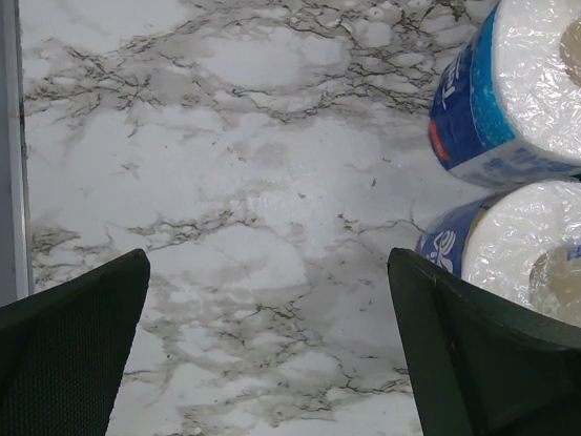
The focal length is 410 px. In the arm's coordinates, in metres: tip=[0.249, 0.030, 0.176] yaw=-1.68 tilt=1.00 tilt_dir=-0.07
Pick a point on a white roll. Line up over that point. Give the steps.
White roll: at (526, 109)
Where the gripper would land: (291, 259)
Offset right in the picture ~ 0.122 m
Offset up in the picture ~ 0.072 m
Picture right, in the arm's axes = (cos(yaw), sin(yaw)) = (cos(-1.68), sin(-1.68)) = (-0.109, -0.994)
Picture up, in the arm's axes = (-sin(yaw), cos(yaw)) = (0.994, -0.109)
Move = offset right * picture right + offset up * picture up = 0.122 * (-0.109, -0.994) + 0.072 * (0.994, -0.109) = (0.058, -0.129) m
Goal = tip + move = (0.249, 0.030) + (0.058, -0.129) = (0.307, -0.099) m
Distance to move = sqrt(0.058**2 + (-0.129)**2) = 0.141 m
Already lined up (within 0.02 m)? 0.141 >= 0.02, so no
